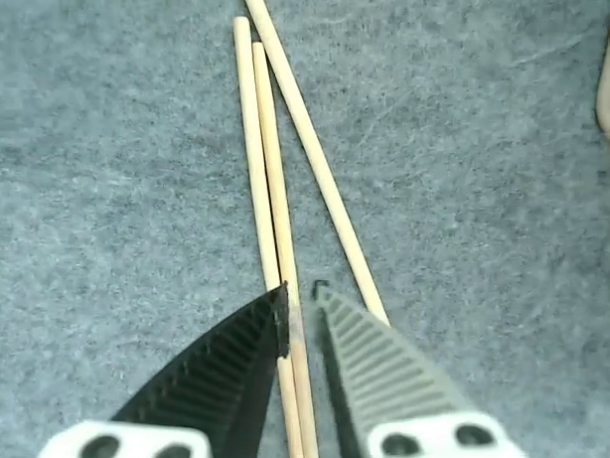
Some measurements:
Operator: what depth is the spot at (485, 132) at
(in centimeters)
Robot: About 15.6 centimeters.
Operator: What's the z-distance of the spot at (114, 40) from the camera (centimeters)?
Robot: Depth: 15.6 centimeters.
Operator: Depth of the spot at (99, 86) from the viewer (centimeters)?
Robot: I'd say 15.8 centimeters.
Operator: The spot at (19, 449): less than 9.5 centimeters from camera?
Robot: No.
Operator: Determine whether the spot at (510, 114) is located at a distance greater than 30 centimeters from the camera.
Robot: No.
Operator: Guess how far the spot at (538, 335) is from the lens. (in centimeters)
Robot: 16.6 centimeters, roughly.
